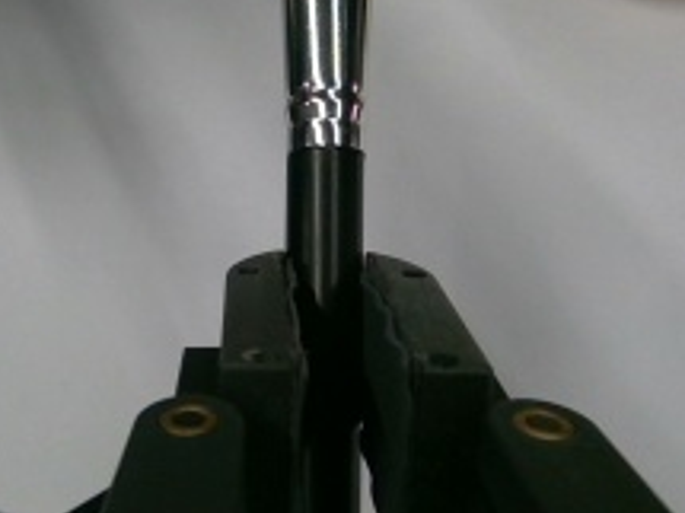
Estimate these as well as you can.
- the handle near (323,20) depth from viewpoint: 3.6 in
- camera range to the point at (460,116): 8.5 in
- Euclidean the handle near (323,20)–the point at (530,380): 4.6 in
- lens-to-point at (514,336) distance: 7.2 in
